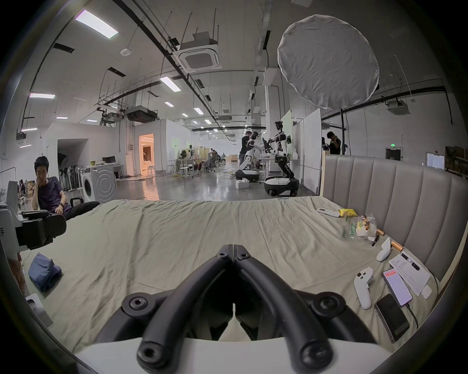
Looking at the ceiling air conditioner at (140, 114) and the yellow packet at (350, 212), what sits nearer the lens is the yellow packet.
